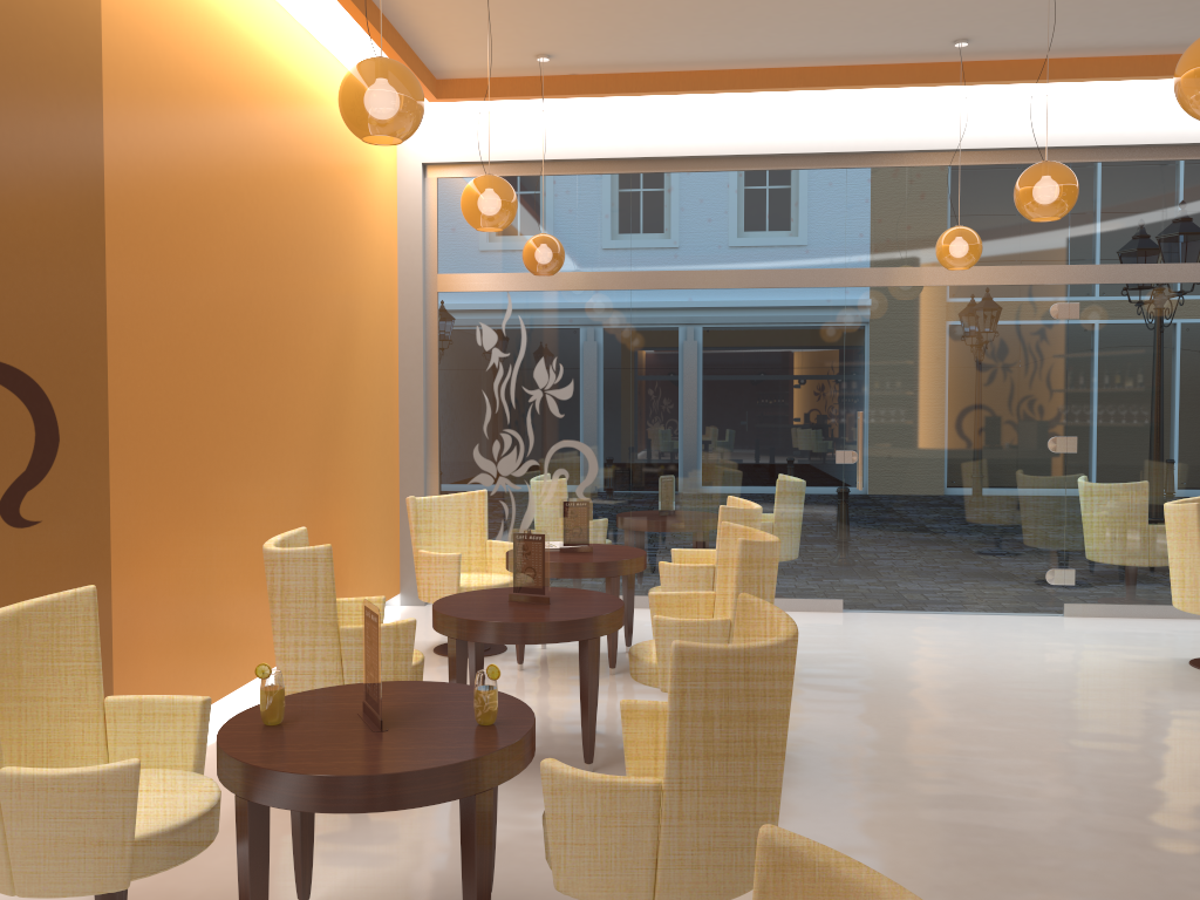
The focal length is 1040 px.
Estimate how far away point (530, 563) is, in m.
4.722
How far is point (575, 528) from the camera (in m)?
6.414
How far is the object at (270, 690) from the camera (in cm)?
289.7
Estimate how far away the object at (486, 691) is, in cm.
290.0
